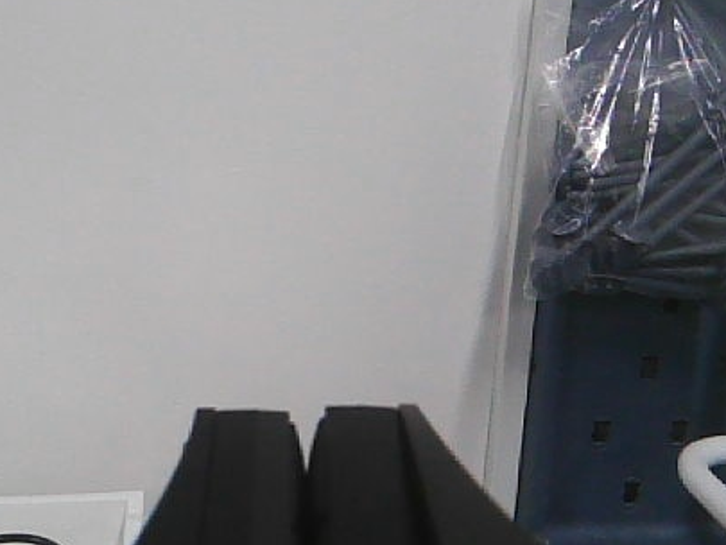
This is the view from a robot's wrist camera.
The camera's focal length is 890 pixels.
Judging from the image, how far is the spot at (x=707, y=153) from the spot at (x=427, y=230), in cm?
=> 21.3
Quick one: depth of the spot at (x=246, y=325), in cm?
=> 71.6
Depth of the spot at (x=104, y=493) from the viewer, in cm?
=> 66.7
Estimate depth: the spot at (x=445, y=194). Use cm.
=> 72.1
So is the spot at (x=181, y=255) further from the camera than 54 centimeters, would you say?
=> yes
